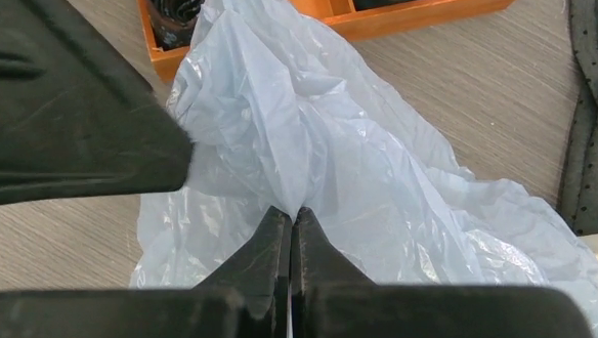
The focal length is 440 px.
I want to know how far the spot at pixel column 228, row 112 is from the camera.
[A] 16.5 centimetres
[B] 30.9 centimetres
A
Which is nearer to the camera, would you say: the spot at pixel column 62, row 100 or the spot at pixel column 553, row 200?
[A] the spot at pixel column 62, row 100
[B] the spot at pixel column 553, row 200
A
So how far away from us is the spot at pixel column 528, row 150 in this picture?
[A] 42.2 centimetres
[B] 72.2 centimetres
A
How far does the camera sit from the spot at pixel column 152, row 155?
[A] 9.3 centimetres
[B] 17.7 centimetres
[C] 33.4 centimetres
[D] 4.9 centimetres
A
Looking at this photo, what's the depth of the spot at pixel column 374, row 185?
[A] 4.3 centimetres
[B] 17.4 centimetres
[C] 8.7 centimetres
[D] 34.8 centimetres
B
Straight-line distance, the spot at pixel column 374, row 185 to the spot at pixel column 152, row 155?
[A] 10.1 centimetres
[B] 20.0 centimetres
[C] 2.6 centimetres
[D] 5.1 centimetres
A
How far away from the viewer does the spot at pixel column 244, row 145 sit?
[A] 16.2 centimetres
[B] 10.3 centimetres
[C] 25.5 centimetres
A
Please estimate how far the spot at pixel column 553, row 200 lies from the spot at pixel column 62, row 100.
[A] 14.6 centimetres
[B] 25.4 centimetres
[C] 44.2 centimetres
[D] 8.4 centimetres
C
